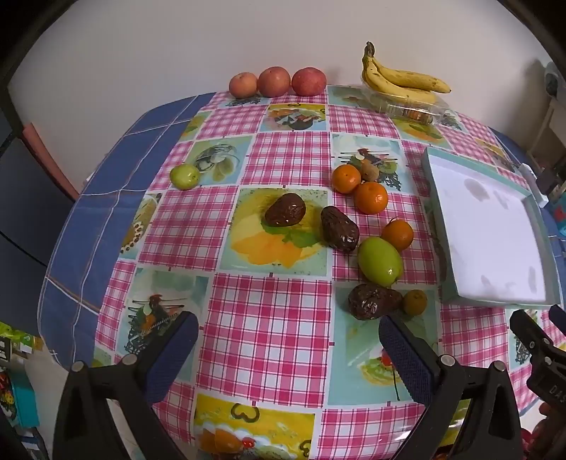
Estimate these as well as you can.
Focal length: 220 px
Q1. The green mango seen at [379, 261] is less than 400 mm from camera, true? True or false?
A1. true

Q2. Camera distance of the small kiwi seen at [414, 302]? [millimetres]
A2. 172

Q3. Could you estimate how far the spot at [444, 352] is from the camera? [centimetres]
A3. 15.9

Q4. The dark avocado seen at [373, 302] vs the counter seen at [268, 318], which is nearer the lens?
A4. dark avocado

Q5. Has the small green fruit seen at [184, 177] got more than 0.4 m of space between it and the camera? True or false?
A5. false

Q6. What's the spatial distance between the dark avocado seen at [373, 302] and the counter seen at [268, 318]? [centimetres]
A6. 9.6

